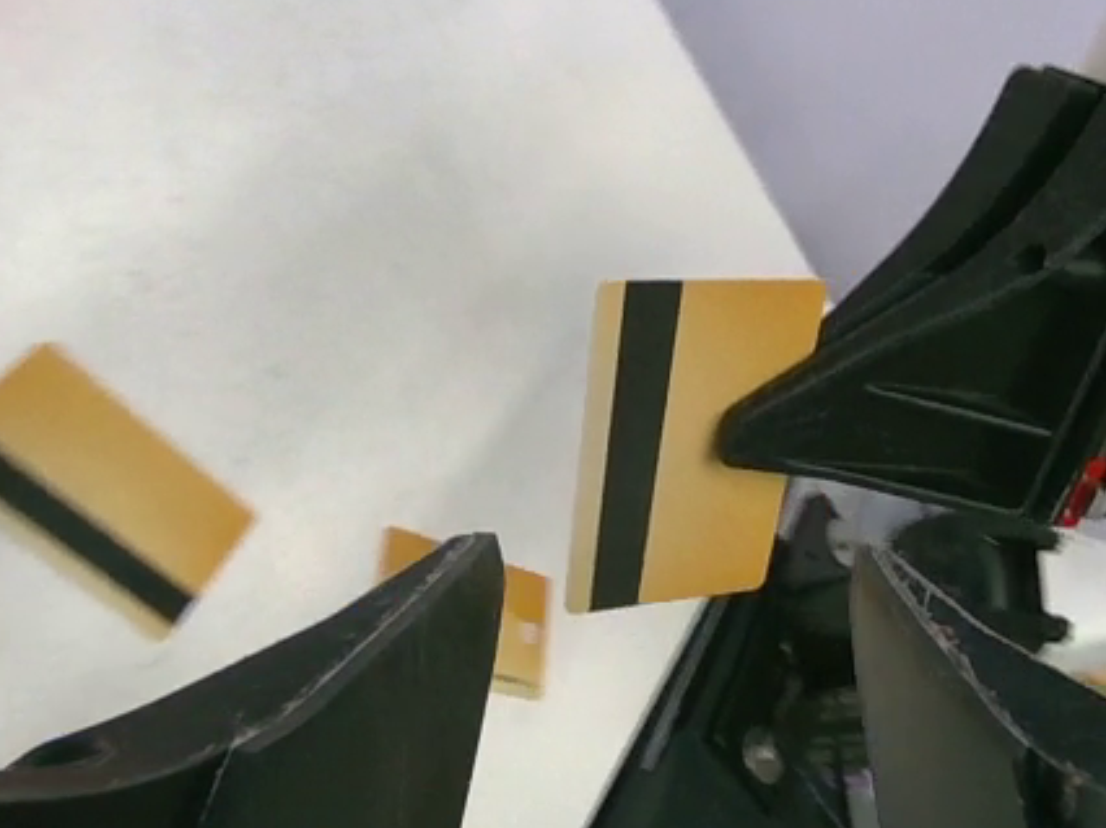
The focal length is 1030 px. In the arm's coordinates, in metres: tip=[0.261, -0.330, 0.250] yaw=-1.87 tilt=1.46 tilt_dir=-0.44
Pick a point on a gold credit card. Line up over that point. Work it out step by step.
Gold credit card: pixel (673, 525)
Spot straight below the gripper: (27, 760)
Error right in the picture ≈ 0.062 m
Error up in the picture ≈ 0.044 m
Picture right, in the arm's axes = (cos(yaw), sin(yaw)) = (cos(-1.87), sin(-1.87)) = (-0.295, -0.956)
Picture up, in the arm's axes = (-sin(yaw), cos(yaw)) = (0.956, -0.295)
Move = error right × picture right + error up × picture up = 0.062 × (-0.295, -0.956) + 0.044 × (0.956, -0.295) = (0.024, -0.072) m
Target = tip + move = (0.261, -0.330) + (0.024, -0.072) = (0.285, -0.402) m
Distance to move = √(0.024² + (-0.072)²) = 0.076 m
Already lined up (within 0.02 m)? 0.076 ≥ 0.02, so no
